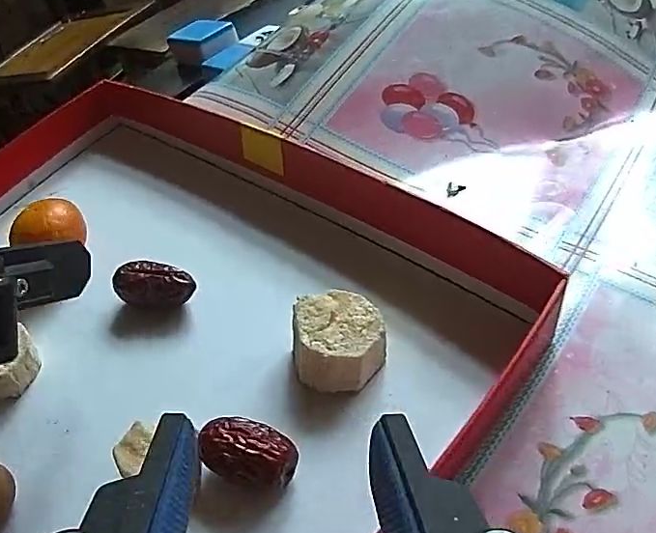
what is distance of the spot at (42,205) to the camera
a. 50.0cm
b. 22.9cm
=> b
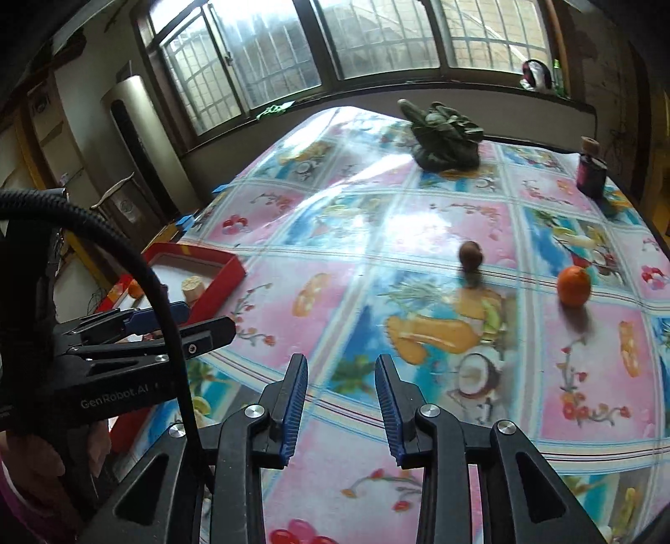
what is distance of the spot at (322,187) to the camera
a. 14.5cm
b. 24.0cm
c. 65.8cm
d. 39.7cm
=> d
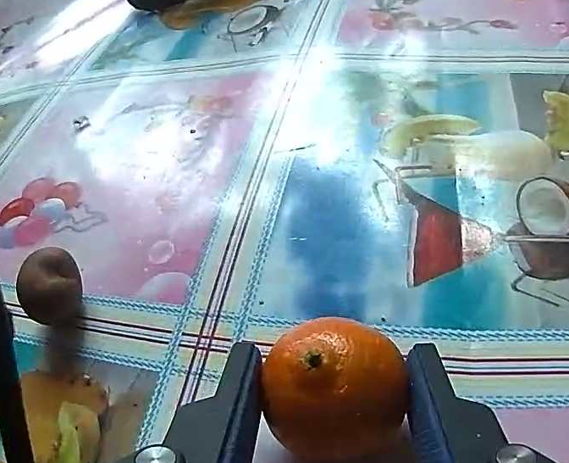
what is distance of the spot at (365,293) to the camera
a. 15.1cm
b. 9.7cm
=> a
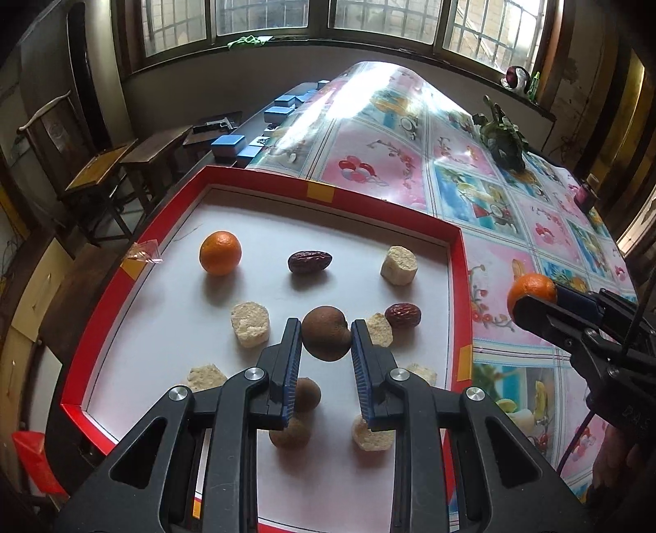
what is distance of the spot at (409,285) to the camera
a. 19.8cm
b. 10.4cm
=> a
